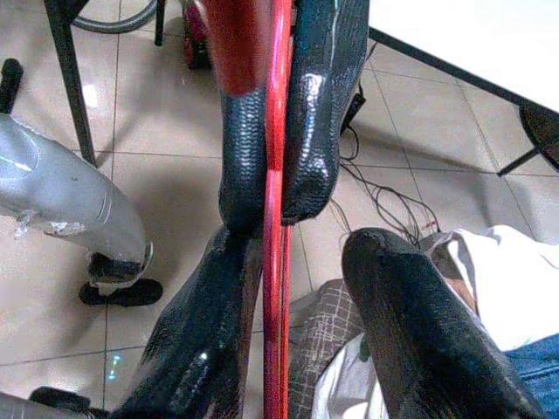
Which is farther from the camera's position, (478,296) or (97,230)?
(97,230)

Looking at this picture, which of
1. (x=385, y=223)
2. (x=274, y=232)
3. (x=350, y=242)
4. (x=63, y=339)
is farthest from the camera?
(x=385, y=223)

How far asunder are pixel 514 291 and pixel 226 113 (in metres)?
0.32

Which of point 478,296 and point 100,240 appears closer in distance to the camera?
point 478,296

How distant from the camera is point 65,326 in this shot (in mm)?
745

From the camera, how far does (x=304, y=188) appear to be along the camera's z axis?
6.8cm

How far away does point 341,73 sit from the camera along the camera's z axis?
0.07 meters

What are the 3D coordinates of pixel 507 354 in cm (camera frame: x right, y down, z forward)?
(17.3, 11.4, 26.8)

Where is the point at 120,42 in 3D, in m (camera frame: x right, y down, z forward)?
(-0.506, -0.521, 1.134)

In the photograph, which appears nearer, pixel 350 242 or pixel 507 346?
pixel 350 242

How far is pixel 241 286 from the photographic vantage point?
6.9 cm

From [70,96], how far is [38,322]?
46.7cm

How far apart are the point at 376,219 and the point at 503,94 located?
0.67 m

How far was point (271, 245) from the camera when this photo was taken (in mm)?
74

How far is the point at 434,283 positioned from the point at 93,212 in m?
0.43

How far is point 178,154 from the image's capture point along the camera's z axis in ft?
3.30

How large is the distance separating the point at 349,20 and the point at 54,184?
375 millimetres

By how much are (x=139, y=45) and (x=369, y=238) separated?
1.28 metres

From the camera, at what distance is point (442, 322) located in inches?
2.40

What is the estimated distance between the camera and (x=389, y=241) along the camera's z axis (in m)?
0.09

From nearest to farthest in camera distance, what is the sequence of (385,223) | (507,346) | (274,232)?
(274,232), (507,346), (385,223)

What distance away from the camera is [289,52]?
66 mm

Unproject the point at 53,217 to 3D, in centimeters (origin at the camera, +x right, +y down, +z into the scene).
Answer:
(-23.7, 1.4, 37.3)
